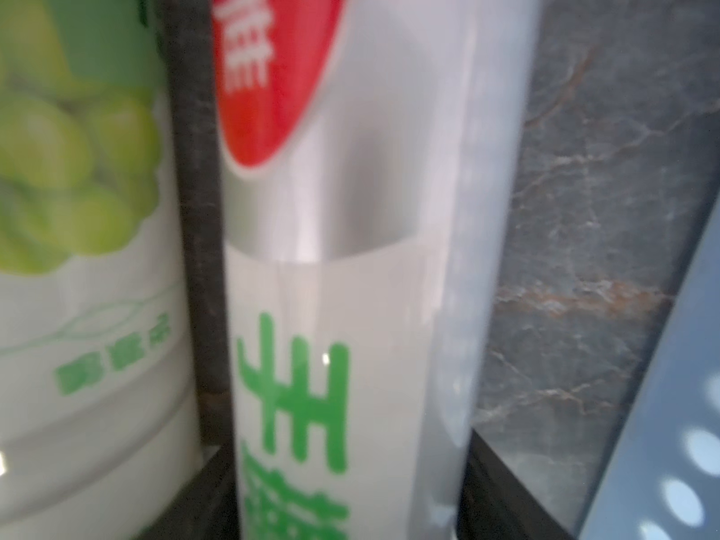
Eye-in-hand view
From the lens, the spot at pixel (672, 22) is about 7 cm away.
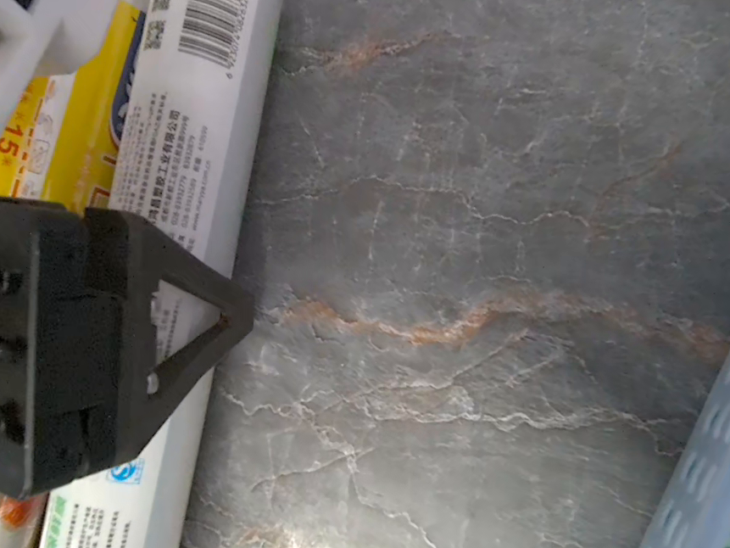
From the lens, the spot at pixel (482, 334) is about 20 cm away.
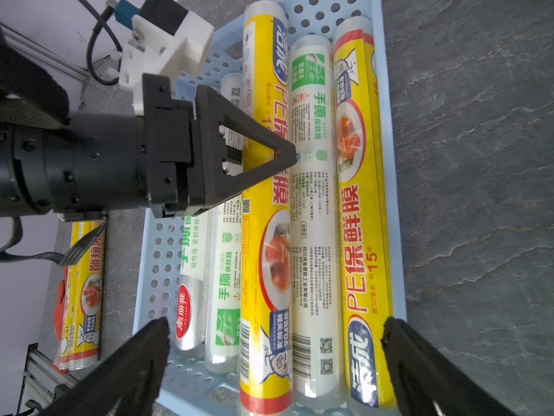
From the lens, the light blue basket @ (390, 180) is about 14 cm away.
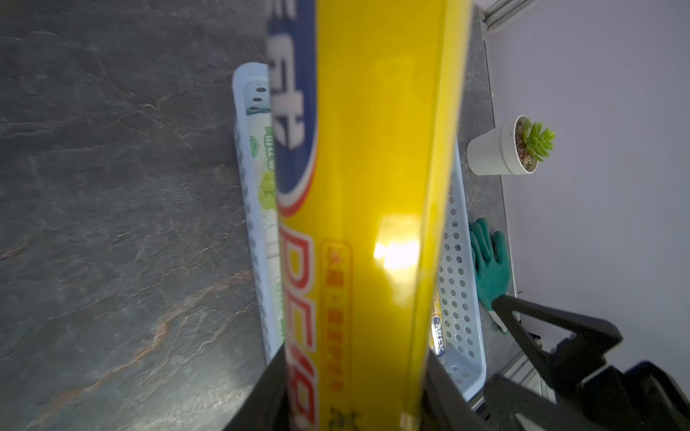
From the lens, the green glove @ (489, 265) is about 44 cm away.
